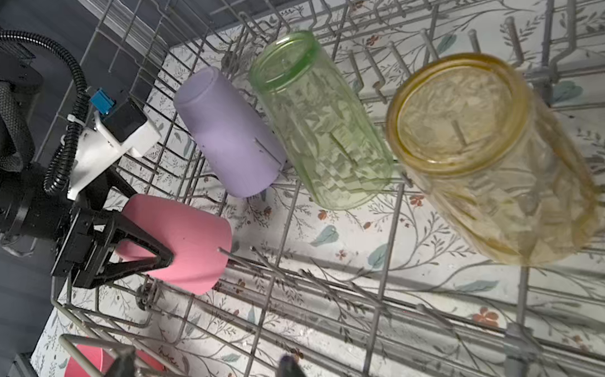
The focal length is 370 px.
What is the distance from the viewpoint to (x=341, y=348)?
36.6 cm

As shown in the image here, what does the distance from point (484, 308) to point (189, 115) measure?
0.29m

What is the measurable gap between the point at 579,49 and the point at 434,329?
0.803 ft

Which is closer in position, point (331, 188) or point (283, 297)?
point (331, 188)

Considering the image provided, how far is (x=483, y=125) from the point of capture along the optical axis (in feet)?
0.63

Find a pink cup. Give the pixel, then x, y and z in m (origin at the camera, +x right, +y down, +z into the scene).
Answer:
[186, 242], at (-0.112, 0.048, 0.344)

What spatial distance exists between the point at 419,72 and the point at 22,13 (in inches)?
31.97

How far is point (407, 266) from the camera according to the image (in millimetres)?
367

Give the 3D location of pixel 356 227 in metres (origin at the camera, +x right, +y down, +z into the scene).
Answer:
(0.049, 0.035, 0.407)

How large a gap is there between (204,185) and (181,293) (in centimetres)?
15.6

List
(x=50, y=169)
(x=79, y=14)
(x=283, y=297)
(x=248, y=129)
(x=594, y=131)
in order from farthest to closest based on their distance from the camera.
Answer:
1. (x=79, y=14)
2. (x=283, y=297)
3. (x=248, y=129)
4. (x=594, y=131)
5. (x=50, y=169)

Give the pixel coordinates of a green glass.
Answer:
[318, 125]

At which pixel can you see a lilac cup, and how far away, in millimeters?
(230, 137), 379 millimeters

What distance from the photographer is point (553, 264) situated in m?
0.32

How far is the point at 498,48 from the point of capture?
40.8 cm

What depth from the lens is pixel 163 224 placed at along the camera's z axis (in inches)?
13.20

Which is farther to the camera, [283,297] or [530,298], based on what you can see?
[283,297]

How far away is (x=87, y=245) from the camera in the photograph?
269 millimetres

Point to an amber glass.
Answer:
(493, 160)

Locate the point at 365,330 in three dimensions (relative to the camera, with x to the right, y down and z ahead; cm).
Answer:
(4.9, 11.5, 36.3)

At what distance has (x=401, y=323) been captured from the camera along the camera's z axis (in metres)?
0.35
